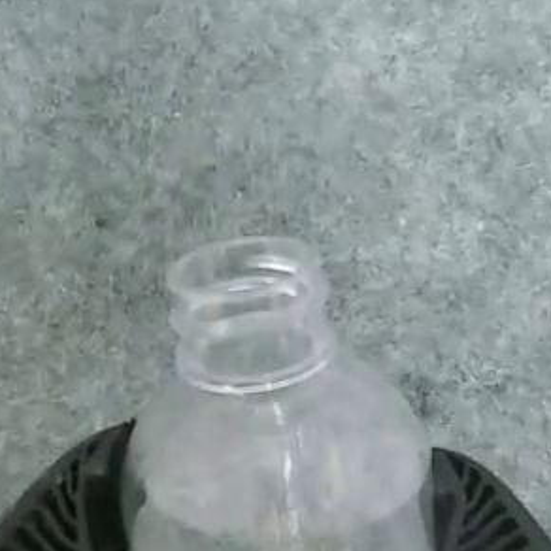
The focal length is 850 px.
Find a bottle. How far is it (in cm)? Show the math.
Pixel: (278, 491)
Edge pixels: (127, 508), (429, 508)
Size in the image = 429 - 127 = 302 px
True size ≈ 4.3 cm
Distance = focal length · true size / size in the image = 850 · 4.3 / 302 = 12.1 cm
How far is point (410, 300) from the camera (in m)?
0.198
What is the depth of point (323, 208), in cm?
20.0
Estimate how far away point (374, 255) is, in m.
0.199
